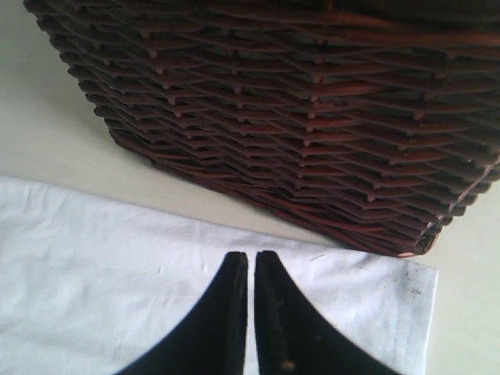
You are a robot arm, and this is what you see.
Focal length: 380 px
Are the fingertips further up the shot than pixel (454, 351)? Yes.
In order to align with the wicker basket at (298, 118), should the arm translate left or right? From what I can see, right.
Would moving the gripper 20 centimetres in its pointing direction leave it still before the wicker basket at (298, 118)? no
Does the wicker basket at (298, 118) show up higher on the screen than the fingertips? Yes.
